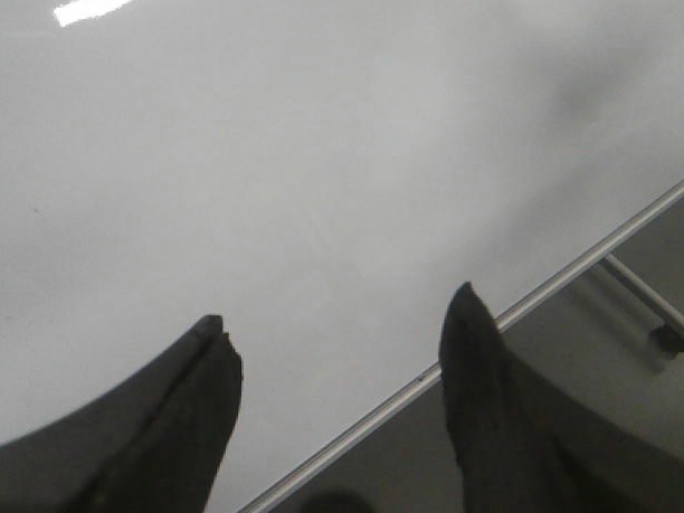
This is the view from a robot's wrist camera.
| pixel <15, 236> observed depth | 288 mm. |
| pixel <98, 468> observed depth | 70 mm. |
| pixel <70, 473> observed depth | 69 mm. |
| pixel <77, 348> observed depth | 322 mm. |
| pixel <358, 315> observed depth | 412 mm. |
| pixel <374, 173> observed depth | 381 mm. |
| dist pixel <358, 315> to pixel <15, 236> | 228 mm. |
